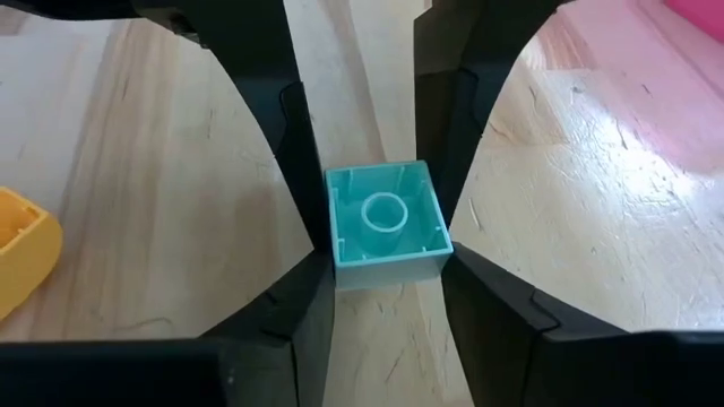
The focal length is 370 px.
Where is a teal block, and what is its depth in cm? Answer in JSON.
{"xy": [390, 236], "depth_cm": 10.1}
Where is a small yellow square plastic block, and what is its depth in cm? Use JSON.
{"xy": [31, 233], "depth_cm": 10.3}
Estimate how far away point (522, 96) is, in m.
0.179
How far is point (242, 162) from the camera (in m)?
0.146
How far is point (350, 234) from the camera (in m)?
0.105
